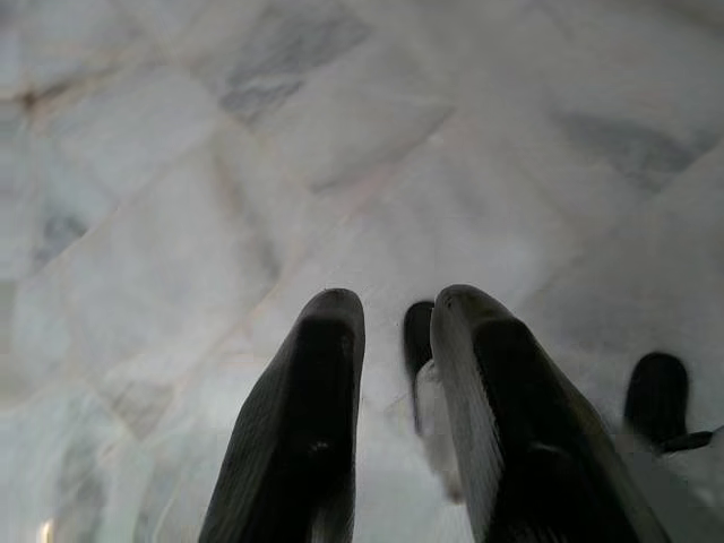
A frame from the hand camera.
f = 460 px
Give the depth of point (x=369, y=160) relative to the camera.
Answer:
67.6 centimeters.
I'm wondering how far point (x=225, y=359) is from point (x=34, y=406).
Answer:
33.5 centimeters.
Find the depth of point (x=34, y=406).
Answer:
72.5 centimeters.
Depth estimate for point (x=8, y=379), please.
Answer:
73.9 centimeters.
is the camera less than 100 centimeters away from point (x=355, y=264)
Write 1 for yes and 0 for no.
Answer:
1
